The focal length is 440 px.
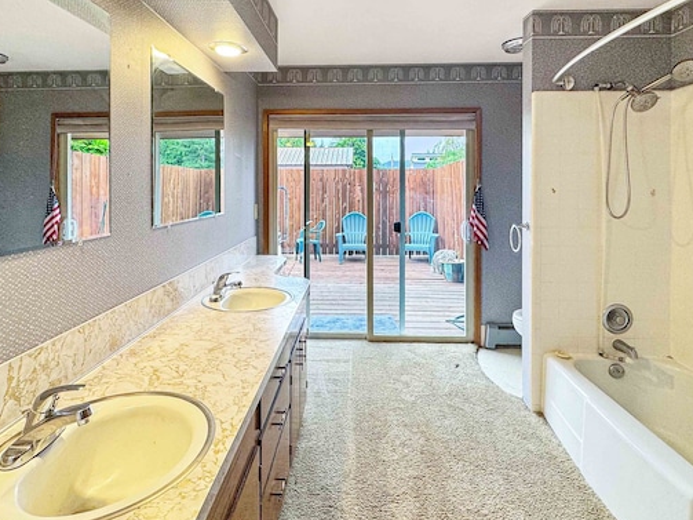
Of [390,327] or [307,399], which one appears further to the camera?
[390,327]

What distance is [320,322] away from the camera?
14.9ft

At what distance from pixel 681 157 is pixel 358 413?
2.51m

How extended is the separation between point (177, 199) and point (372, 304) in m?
2.60

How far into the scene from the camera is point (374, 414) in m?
2.85

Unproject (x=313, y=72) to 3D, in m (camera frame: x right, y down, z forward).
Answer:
(-0.31, -1.71, 4.07)

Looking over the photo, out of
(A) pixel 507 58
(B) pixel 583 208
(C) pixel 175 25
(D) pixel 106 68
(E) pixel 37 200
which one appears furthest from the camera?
(A) pixel 507 58

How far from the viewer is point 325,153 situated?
431 centimetres

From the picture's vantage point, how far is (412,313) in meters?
4.46

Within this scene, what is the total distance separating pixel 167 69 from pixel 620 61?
8.71ft

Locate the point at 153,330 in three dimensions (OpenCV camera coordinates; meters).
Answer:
(-0.77, 0.28, 1.75)

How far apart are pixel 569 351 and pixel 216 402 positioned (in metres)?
2.47

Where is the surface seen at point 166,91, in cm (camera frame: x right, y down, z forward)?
(-81, -75, 196)

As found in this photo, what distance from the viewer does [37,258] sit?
45.4 inches

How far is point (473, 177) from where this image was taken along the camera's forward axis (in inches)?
165

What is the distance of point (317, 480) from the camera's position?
216 cm

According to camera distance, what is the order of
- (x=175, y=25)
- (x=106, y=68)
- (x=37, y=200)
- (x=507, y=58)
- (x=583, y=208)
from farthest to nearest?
(x=507, y=58), (x=583, y=208), (x=175, y=25), (x=106, y=68), (x=37, y=200)

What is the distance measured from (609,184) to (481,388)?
162 cm

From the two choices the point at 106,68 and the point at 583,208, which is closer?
the point at 106,68

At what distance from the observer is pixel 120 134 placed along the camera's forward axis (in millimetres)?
1591

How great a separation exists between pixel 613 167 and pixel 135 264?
9.07 ft

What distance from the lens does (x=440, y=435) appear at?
8.59 ft

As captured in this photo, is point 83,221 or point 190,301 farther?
point 190,301
